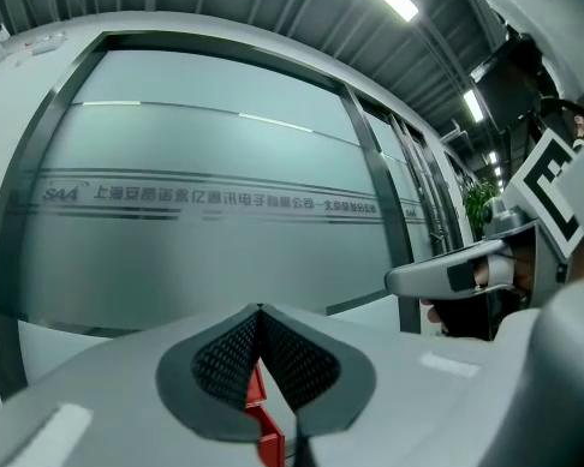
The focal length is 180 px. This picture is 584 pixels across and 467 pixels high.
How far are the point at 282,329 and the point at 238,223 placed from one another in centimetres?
66.7

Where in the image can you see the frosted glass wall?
(209, 210)

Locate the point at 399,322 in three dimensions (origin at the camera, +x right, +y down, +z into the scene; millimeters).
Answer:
(711, 581, 1092)

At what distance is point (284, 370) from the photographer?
8.8 centimetres

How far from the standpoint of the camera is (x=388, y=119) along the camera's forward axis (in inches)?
70.17

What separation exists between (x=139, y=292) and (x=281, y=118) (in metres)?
1.149

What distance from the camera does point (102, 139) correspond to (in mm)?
458

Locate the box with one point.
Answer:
[267, 437]

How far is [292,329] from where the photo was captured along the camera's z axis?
84 millimetres

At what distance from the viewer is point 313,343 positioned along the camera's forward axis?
0.073 m

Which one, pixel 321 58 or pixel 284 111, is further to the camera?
pixel 321 58

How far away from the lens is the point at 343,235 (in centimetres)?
99.0

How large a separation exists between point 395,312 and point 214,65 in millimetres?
2008

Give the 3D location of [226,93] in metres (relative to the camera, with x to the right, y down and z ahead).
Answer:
(-0.355, -0.824, 0.827)

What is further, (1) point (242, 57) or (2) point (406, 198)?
(2) point (406, 198)

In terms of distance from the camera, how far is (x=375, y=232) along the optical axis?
1142mm

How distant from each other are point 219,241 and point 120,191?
0.447 m

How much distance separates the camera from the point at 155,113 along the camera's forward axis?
601 millimetres

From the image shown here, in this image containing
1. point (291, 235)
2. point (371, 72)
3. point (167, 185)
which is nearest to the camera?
point (167, 185)
